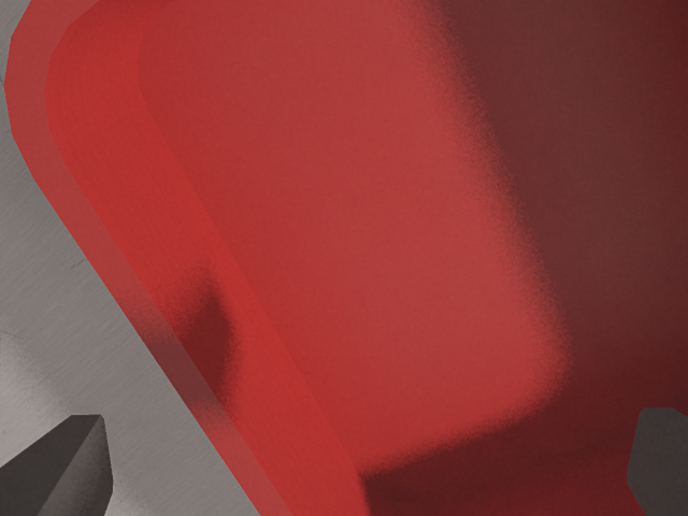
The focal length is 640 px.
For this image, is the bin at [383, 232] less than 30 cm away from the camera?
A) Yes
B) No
A
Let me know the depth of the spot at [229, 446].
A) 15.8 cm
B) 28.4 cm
A
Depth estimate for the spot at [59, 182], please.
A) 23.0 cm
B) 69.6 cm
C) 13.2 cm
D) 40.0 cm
C
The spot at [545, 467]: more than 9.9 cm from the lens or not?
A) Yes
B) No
A
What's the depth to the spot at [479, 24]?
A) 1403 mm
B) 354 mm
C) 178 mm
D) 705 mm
C
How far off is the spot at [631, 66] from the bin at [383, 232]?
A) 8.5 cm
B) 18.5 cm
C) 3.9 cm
A
